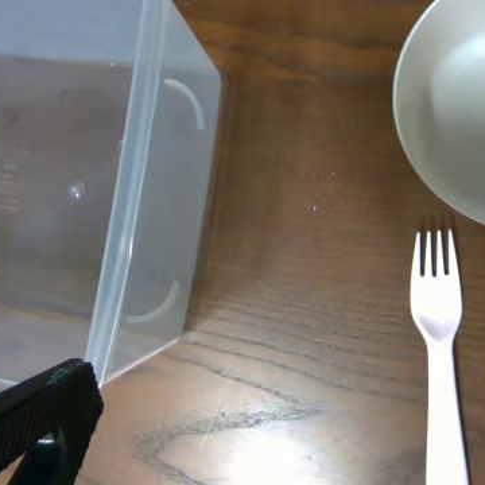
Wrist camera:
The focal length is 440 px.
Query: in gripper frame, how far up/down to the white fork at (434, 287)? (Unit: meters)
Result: 0.045 meters down
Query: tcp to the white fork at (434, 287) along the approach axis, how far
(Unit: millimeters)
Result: 125 millimeters
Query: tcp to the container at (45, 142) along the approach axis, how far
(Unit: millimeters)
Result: 200 millimeters
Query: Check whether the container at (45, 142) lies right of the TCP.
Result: no
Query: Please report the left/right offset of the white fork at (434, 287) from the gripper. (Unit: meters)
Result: 0.069 meters to the right
